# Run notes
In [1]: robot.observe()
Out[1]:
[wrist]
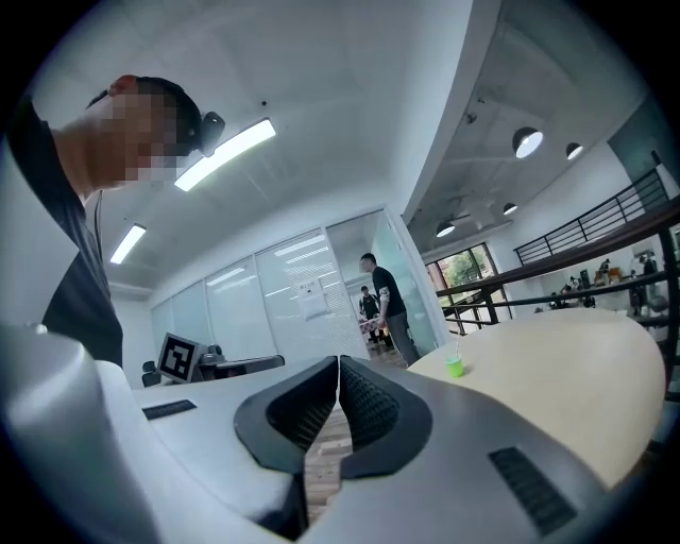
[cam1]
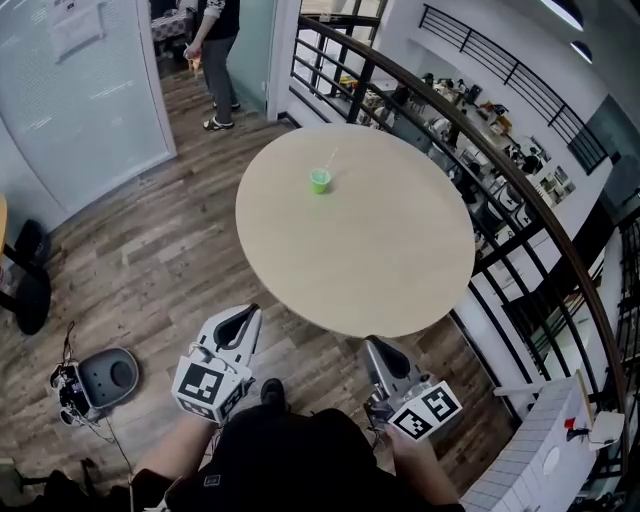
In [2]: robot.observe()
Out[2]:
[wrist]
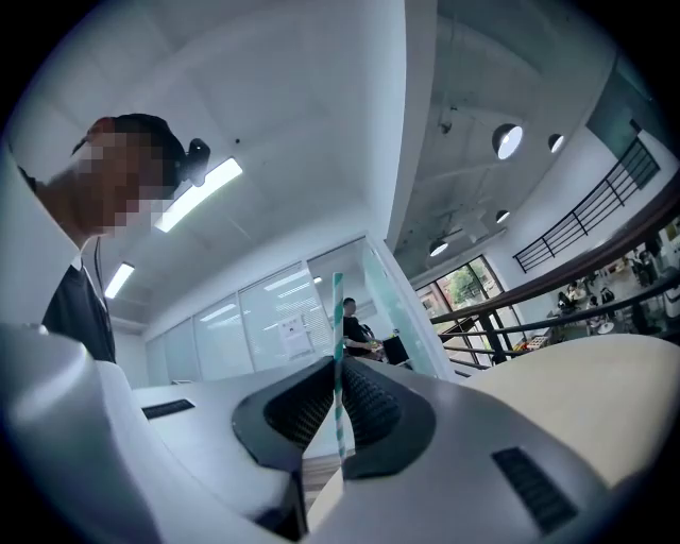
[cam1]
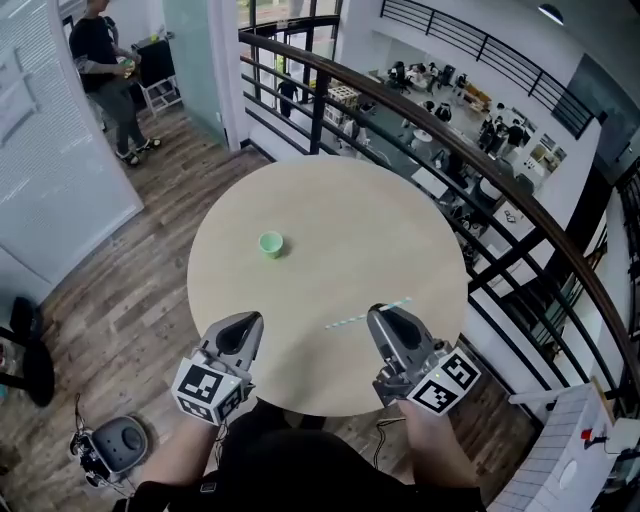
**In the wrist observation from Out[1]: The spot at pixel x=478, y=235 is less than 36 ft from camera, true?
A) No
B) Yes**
B

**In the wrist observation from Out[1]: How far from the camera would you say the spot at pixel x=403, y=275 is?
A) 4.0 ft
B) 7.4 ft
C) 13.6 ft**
B

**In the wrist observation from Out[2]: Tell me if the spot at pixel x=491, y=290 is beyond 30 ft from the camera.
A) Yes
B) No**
B

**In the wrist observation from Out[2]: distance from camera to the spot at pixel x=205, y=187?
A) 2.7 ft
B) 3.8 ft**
B

